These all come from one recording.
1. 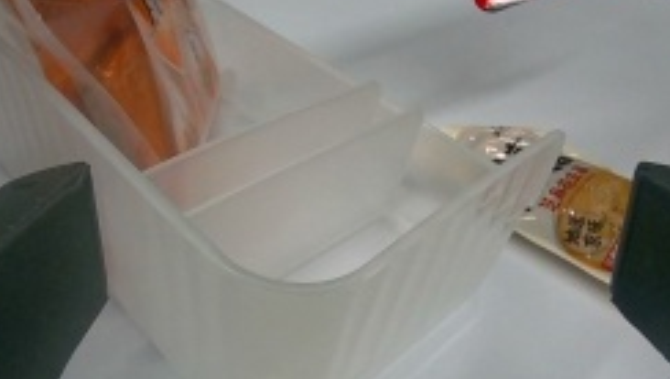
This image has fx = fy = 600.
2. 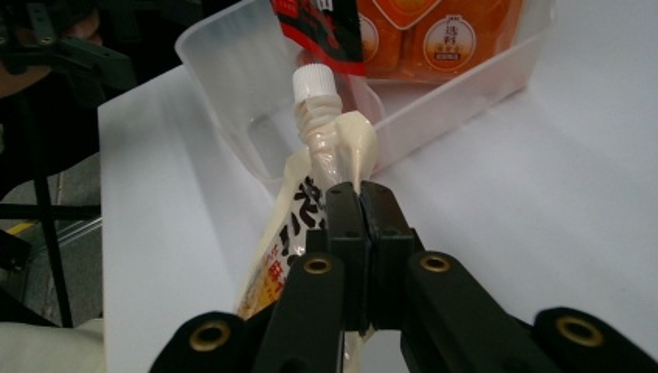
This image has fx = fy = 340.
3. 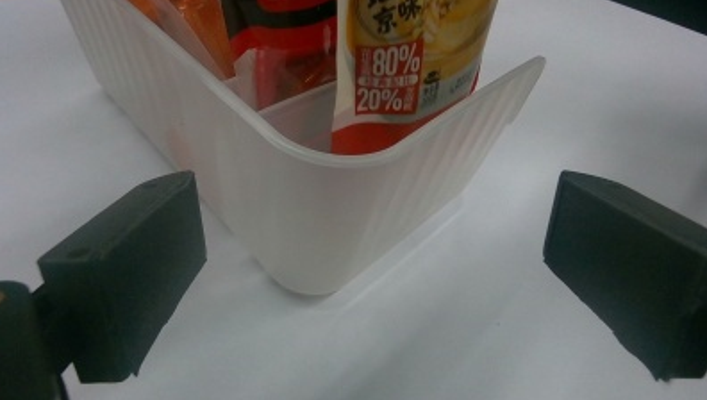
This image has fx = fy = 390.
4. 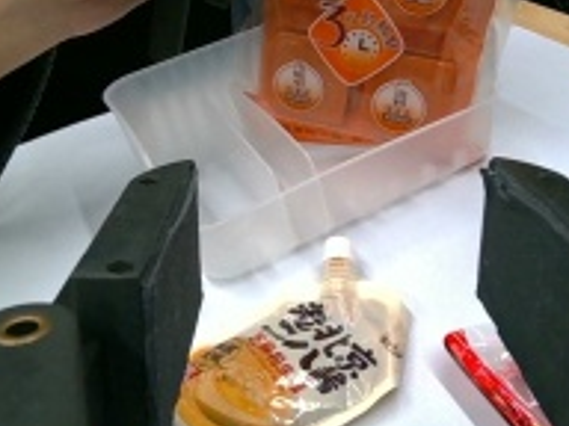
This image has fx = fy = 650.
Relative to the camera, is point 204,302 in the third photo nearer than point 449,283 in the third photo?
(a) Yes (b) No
a
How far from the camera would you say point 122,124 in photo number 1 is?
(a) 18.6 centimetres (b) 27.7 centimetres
a
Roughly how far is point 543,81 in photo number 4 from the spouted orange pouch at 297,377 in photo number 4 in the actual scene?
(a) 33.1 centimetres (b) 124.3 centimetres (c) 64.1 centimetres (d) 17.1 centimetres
a
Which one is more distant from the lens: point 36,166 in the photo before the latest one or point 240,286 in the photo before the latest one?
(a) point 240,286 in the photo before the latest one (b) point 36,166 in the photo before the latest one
b
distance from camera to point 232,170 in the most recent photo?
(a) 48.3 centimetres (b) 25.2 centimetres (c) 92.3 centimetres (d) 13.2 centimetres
a
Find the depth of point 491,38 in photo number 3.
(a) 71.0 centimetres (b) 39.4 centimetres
b
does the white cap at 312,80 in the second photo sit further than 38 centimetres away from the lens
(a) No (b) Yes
a
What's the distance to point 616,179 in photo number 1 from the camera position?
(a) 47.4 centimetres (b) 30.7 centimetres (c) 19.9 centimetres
b
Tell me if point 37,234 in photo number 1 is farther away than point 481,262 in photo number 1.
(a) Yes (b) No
b
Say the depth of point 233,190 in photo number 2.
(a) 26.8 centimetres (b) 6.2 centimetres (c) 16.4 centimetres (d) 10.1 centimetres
a
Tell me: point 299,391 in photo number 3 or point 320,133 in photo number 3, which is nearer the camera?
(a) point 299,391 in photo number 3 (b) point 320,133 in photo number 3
a
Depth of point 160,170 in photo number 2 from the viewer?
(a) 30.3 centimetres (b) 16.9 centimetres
a
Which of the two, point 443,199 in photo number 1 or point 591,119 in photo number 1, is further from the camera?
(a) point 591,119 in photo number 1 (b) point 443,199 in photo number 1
a
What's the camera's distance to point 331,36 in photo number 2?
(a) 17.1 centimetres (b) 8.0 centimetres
a
